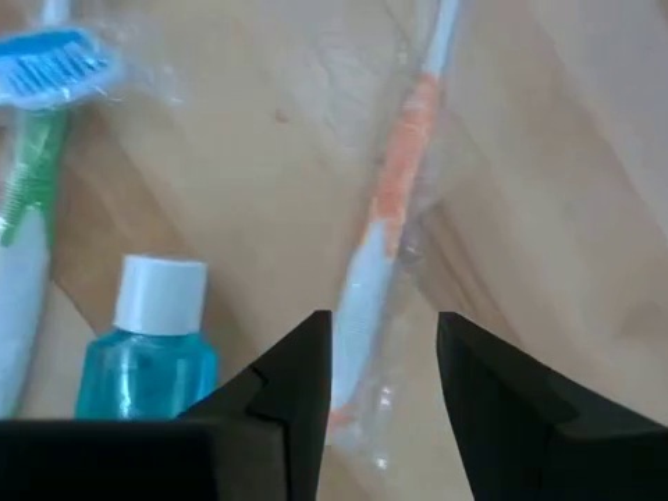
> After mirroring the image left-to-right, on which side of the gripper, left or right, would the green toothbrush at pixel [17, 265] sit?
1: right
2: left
1
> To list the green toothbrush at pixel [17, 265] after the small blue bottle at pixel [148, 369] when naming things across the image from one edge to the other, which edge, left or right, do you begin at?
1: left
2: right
2
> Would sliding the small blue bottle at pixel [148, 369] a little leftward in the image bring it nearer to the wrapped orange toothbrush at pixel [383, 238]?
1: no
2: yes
1
